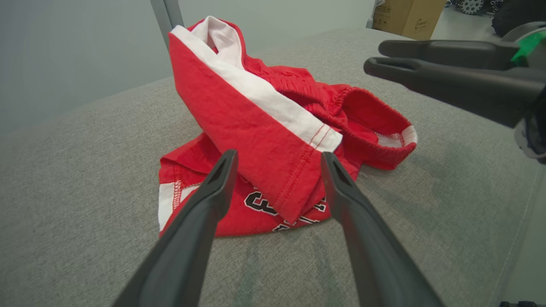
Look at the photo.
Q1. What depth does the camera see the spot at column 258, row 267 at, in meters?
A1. 0.135 meters

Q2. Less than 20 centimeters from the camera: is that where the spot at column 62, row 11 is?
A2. No

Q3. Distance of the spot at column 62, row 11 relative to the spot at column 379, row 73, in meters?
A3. 0.643 meters

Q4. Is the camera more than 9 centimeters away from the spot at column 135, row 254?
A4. Yes

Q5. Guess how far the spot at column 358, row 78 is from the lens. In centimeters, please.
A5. 31.0 centimeters

